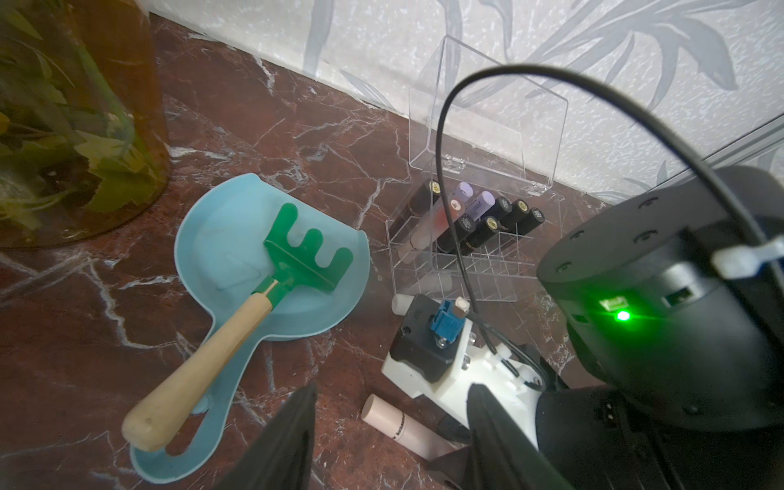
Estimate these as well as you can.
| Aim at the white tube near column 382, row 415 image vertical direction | down |
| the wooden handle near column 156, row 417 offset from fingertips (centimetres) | left 11, then down 3, then forward 2 |
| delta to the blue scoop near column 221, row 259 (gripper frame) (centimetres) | left 14, then down 2, then forward 13 |
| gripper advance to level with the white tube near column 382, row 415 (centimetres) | 7 |
